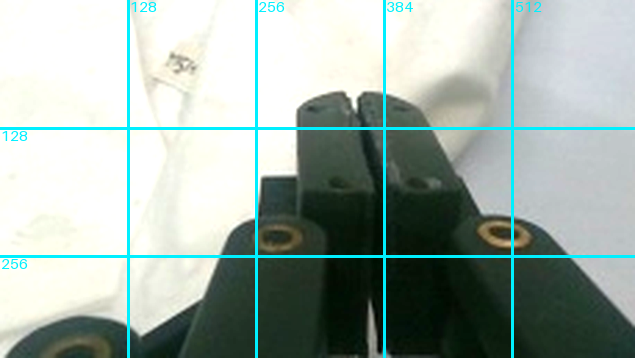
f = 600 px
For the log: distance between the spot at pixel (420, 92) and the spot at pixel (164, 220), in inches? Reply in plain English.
~2.7 inches
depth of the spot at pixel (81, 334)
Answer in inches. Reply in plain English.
About 2.4 inches.
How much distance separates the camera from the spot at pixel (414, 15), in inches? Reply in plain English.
The depth is 6.3 inches.
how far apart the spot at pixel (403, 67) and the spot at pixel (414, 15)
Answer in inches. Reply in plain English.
Estimated: 0.8 inches.
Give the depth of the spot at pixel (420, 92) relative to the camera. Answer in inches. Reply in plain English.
It's about 5.6 inches away.
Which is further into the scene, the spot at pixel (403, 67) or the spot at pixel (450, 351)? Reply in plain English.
The spot at pixel (403, 67) is farther.
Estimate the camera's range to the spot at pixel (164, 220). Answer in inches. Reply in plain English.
Looks like 5.8 inches.
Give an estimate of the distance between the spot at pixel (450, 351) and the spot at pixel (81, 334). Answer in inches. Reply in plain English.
Roughly 1.8 inches in a straight line.
